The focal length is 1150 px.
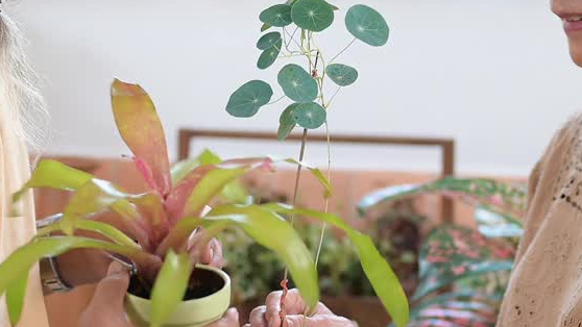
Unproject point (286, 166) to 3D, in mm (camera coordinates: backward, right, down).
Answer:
(-2914, -12, 7)

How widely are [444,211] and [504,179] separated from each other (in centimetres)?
16

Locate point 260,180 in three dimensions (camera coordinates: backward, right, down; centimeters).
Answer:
(-287, -8, 4)

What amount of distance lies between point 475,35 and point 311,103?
171cm

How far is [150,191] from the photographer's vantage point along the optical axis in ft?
3.83

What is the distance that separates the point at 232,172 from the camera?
1.09m

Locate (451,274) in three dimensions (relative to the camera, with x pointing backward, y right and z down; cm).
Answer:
(-243, 33, 23)

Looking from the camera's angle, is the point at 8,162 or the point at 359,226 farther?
the point at 359,226

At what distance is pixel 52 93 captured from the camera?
3.02m

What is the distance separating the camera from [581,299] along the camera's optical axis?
1.41m

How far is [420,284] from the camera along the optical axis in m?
2.48

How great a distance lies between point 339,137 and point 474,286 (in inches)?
21.4

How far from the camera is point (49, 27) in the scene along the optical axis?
3.00 meters

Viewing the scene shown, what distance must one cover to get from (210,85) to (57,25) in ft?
1.42

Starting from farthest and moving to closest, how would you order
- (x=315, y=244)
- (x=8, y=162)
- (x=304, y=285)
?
1. (x=315, y=244)
2. (x=8, y=162)
3. (x=304, y=285)

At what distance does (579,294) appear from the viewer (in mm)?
1428

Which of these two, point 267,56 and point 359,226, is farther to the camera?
point 359,226

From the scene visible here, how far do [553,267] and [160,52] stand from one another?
167cm

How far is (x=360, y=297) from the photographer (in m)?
2.69

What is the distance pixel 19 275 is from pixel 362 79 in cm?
206

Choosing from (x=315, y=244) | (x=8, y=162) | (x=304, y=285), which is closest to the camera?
(x=304, y=285)

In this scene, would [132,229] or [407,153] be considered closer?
[132,229]

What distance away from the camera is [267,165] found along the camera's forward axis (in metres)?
1.15
